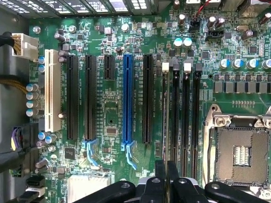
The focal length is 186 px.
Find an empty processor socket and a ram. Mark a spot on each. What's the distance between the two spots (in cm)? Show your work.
Empty processor socket: at (243, 155), depth ≈ 18.6 cm
Ram: at (166, 122), depth ≈ 19.1 cm
Gap in the image plane ≈ 8.4 cm
Depth gap = 19.1 − 18.6 = 0.5 cm
Straight-line distance = √(gap in the image plane² + depth gap²) = √(8.4² + 0.5²) = 8.4 cm
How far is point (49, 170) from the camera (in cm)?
20.9
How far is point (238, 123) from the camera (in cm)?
18.5
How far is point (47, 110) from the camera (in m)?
0.191
